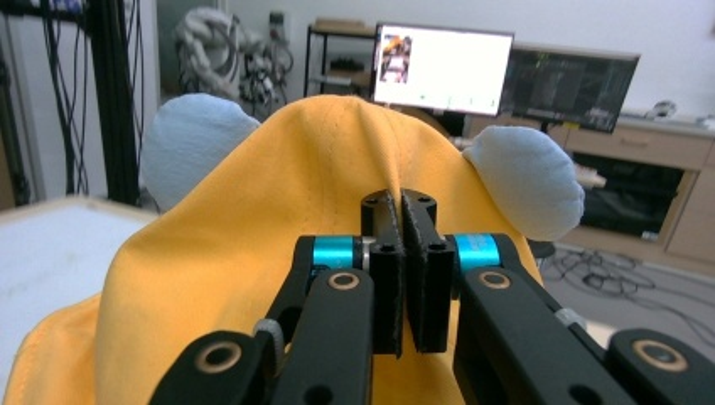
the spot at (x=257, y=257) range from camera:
14.7 centimetres
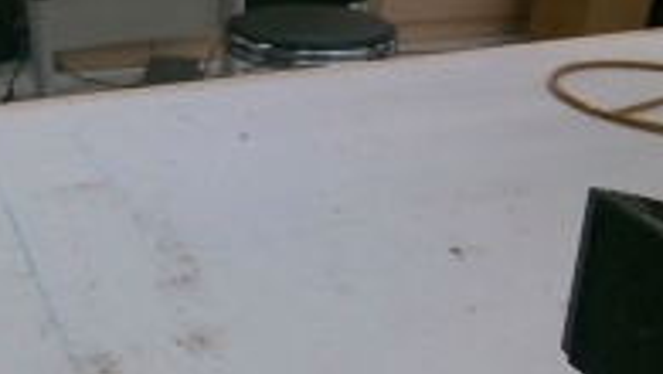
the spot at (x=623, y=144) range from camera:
46.7 centimetres
